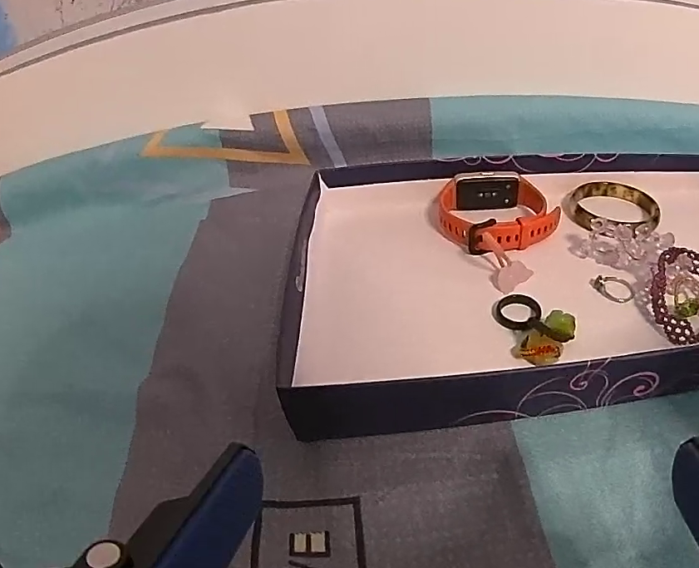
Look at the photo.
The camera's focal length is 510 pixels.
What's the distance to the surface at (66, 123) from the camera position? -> 410 millimeters
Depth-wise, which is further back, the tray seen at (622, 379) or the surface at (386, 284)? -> the surface at (386, 284)
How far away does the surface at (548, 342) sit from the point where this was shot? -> 211 millimeters
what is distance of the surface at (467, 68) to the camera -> 375 millimeters
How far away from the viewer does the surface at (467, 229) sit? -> 278 millimeters
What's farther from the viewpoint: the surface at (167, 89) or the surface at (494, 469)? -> the surface at (167, 89)
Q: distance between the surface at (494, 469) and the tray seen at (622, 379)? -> 62 millimeters
